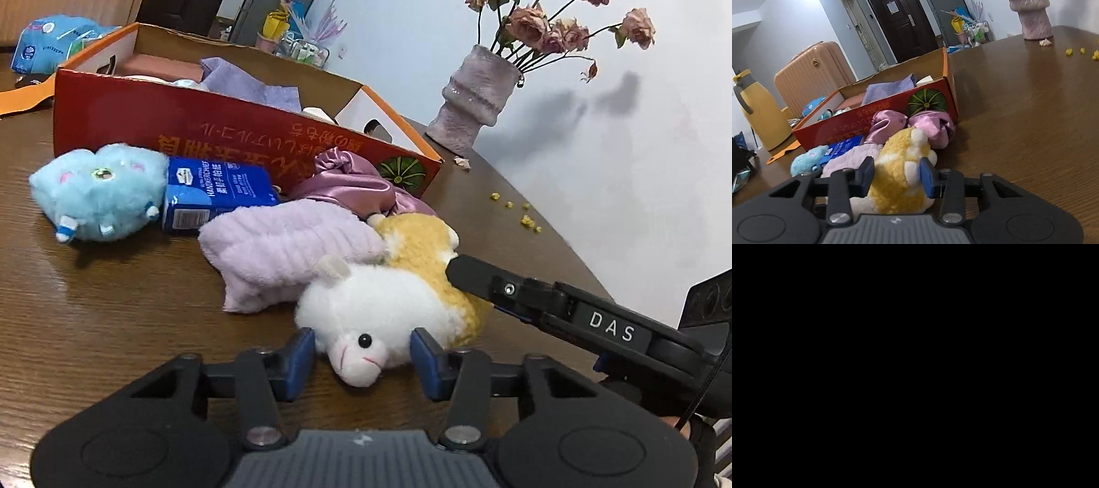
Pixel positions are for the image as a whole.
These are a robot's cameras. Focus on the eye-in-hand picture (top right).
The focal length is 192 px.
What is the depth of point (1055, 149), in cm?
14.1
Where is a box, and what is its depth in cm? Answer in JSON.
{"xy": [886, 105], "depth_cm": 26.9}
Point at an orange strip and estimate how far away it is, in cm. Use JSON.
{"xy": [783, 153], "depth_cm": 49.1}
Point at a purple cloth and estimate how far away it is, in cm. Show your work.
Location: (889, 88)
Endpoints: (864, 95), (916, 78)
Apparent size = sqrt((916 - 864)^2 + (95 - 78)^2) = 55 px
Actual size ≈ 12.8 cm
Distance = focal length * actual size / apparent size = 192 * 12.8 / 55 = 44.7 cm
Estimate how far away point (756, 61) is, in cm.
306.3
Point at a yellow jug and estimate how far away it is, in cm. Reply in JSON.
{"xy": [762, 111], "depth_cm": 54.7}
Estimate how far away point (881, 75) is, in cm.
48.4
